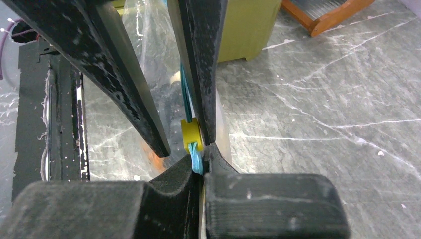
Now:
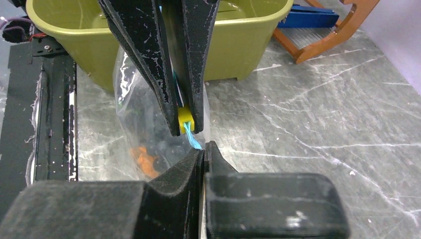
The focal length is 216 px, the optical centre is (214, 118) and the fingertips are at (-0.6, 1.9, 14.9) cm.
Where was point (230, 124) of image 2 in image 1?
[241, 108]
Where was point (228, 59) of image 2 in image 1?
[233, 38]
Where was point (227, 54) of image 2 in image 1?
[231, 31]
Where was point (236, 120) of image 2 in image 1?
[246, 103]
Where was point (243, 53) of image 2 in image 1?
[248, 29]
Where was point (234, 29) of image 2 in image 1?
[239, 3]
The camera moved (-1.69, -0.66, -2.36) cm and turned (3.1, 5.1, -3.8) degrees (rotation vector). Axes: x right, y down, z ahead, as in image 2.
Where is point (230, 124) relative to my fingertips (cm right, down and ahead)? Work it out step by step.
Match in image 1: (241, 108)
Lens distortion: small
Without the rotation = (241, 108) rotated by (-3.1, -5.1, 3.8) degrees = (222, 121)
Shift in x = 222 - 230 = -8 px, too small to triangulate
Depth by eye ≈ 40.9 cm
Right of the camera = (x - centre x) × depth / focal length = (230 - 214) × 40.9 / 216 = 3.0 cm
Down from the camera = (y - centre y) × depth / focal length = (124 - 118) × 40.9 / 216 = 1.1 cm
From the fingertips = (right, down, depth) - fingertips = (3.0, 1.1, 40.9) - (-0.6, 1.9, 14.9) = (3.6, -0.8, 26.0) cm
Is that point where the fingertips would close? no
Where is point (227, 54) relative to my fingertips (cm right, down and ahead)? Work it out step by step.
Match in image 1: (231, 31)
Lens distortion: small
Without the rotation = (231, 31) rotated by (-3.1, -5.1, 3.8) degrees = (217, 45)
Shift in x = 217 - 227 = -10 px
Pixels from centre = 217 - 214 = 3 px
Depth = (focal length × move right - pixels from centre × move ahead) / shift = (216 × (-1.69) - 3 × (-2.36)) / (-10) = (-365.04 - (-7.08)) / (-10) = -357.96 / (-10) = 35.8 cm
Right of the camera = (x - centre x) × depth / focal length = (227 - 214) × 35.8 / 216 = 2.2 cm
Down from the camera = (y - centre y) × depth / focal length = (54 - 118) × 35.8 / 216 = -10.6 cm
From the fingertips = (right, down, depth) - fingertips = (2.2, -10.6, 35.8) - (-0.6, 1.9, 14.9) = (2.8, -12.5, 20.9) cm
Is that point where the fingertips would close? no
